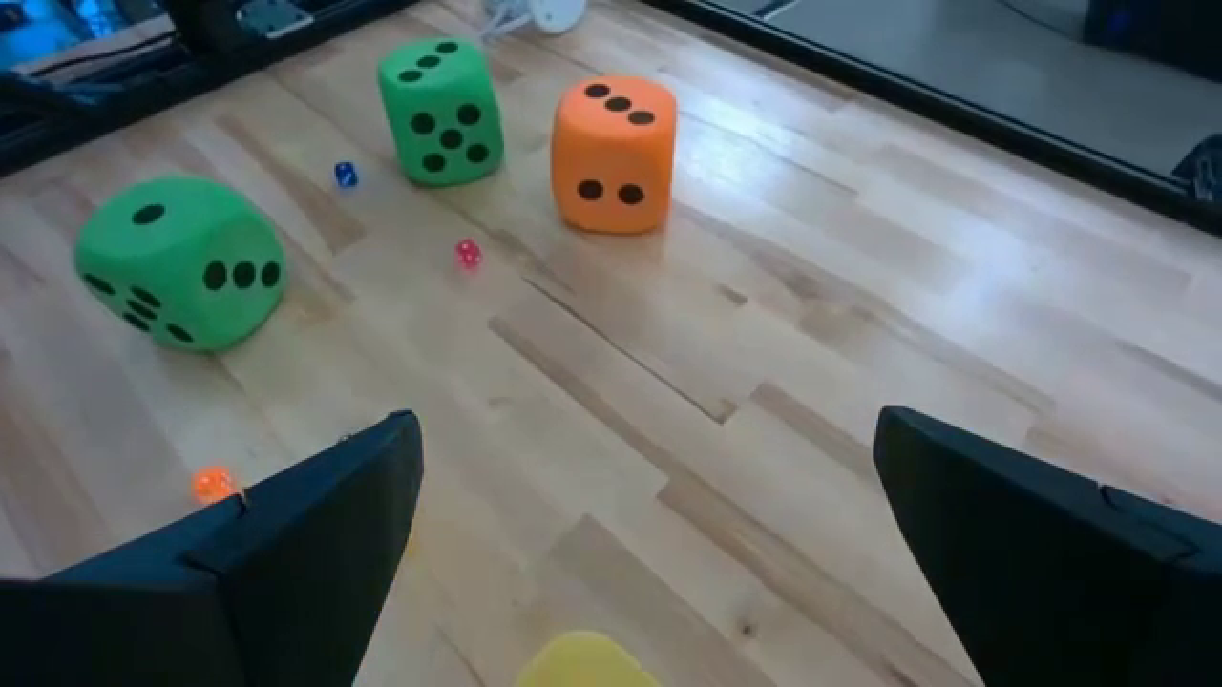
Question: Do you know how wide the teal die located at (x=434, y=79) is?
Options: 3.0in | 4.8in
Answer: 3.0in

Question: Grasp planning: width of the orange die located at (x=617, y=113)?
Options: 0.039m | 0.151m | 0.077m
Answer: 0.077m

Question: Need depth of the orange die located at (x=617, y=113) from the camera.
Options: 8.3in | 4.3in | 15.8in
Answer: 15.8in

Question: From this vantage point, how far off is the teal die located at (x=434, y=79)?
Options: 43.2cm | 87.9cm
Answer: 43.2cm

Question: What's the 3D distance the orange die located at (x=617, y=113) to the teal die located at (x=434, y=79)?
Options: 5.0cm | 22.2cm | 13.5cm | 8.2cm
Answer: 13.5cm

